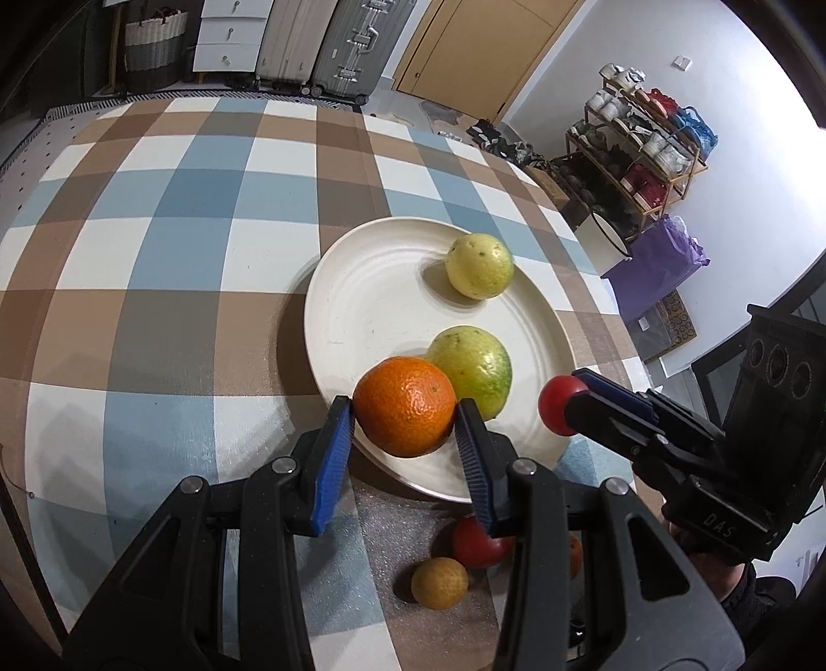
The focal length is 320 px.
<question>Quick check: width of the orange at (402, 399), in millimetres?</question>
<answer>Probably around 37mm.</answer>
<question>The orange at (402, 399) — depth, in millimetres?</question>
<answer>That's 105mm.</answer>
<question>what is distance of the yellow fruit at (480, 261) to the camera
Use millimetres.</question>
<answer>The yellow fruit at (480, 261) sits about 205mm away.</answer>
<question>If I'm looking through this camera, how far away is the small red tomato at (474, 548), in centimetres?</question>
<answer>Depth: 12.4cm.</answer>
